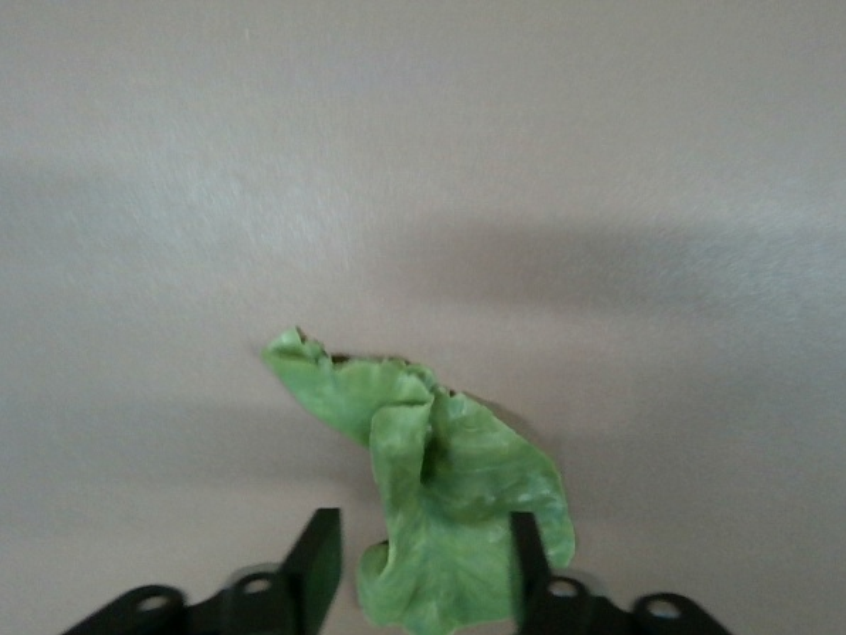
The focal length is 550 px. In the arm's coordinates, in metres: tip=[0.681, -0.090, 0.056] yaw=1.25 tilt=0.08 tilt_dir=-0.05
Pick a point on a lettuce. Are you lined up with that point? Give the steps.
Lettuce: pixel (452, 469)
Spot straight below the gripper: (429, 490)
Offset right in the image ≈ 0.010 m
Offset up in the image ≈ 0.009 m
Image right, in the arm's axes = (cos(yaw), sin(yaw)) = (cos(1.25), sin(1.25)) = (0.315, 0.949)
Image up, in the arm's axes = (-sin(yaw), cos(yaw)) = (-0.949, 0.315)
Move = offset right × image right + offset up × image up = 0.010 × (0.315, 0.949) + 0.009 × (-0.949, 0.315) = (-0.005, 0.012) m
Goal = tip + move = (0.681, -0.090) + (-0.005, 0.012) = (0.676, -0.078) m
Length of the move = √((-0.005)² + 0.012²) = 0.013 m
Lined up (within 0.02 m)? 0.013 < 0.02, so yes
